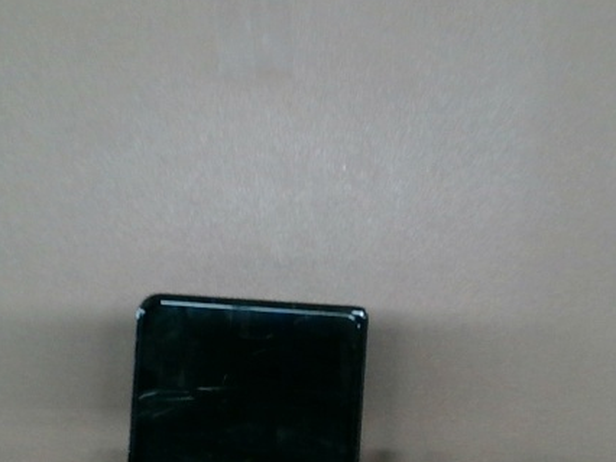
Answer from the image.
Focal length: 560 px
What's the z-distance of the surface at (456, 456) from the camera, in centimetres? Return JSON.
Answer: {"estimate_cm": 18.0}
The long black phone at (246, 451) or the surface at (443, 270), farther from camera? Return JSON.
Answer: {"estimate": "surface at (443, 270)"}
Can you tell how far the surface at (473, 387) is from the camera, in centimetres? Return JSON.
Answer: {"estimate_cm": 18.1}
